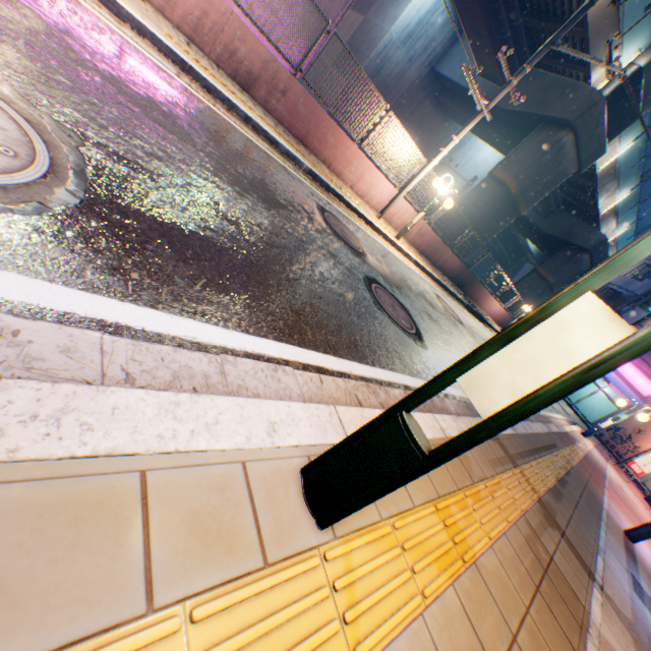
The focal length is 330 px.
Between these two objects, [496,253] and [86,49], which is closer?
[86,49]

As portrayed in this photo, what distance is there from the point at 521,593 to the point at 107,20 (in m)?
7.33

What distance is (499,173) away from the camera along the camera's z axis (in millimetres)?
15891

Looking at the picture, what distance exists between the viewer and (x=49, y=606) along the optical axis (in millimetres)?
646

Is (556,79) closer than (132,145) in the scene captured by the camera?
No

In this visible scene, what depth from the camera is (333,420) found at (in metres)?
1.73

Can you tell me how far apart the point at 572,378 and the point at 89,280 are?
1.85 m

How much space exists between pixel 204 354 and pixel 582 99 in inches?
761

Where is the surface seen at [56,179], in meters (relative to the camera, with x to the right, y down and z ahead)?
(-1.44, -0.78, 1.74)

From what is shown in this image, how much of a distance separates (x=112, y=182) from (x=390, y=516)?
8.28 feet

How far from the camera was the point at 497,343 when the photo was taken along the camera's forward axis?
966mm

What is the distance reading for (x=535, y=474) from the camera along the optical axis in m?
3.98

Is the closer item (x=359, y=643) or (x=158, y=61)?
(x=359, y=643)

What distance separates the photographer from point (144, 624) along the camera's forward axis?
724 millimetres

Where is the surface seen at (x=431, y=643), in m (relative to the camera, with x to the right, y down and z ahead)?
(0.41, 1.22, 1.25)

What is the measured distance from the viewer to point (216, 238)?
257 cm

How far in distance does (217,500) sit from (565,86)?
20.4 meters

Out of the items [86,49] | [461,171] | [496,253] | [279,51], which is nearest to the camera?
[86,49]

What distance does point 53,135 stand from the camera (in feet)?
6.42

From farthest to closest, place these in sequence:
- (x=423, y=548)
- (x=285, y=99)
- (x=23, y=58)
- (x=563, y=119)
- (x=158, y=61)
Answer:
(x=563, y=119)
(x=285, y=99)
(x=158, y=61)
(x=23, y=58)
(x=423, y=548)

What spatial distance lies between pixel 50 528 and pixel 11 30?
3.57 m

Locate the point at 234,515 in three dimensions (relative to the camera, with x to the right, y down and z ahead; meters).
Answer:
(-0.29, 0.60, 1.03)

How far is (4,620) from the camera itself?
1.96 ft
